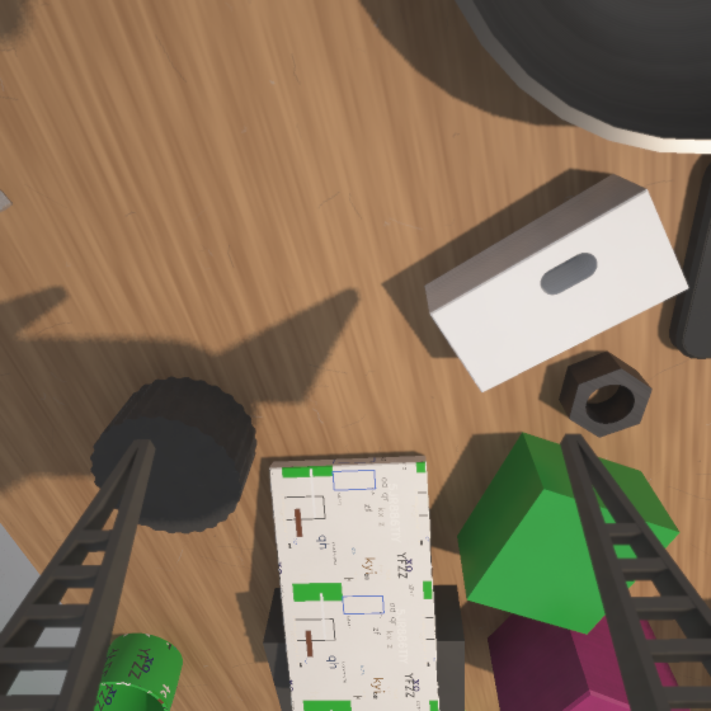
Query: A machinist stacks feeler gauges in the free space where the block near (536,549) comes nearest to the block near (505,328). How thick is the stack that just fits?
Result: About 0.041 m.
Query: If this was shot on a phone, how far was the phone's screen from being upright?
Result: About 62°.
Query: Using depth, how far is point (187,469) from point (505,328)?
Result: About 0.124 m.
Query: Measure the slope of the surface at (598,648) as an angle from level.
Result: About 90°.
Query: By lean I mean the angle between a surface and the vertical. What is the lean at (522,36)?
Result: About 35°.
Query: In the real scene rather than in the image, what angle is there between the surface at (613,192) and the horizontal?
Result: About 90°.
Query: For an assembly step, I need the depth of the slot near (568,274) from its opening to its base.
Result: About 0.016 m.
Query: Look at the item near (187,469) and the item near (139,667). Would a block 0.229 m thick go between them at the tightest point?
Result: No.
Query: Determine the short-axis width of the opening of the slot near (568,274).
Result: About 0.008 m.
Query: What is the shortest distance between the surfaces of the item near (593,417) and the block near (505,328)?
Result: About 0.022 m.
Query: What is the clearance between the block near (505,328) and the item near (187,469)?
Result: About 0.088 m.
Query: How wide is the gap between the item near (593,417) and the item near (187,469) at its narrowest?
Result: About 0.122 m.
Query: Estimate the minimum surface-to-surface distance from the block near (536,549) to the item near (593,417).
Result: About 0.016 m.
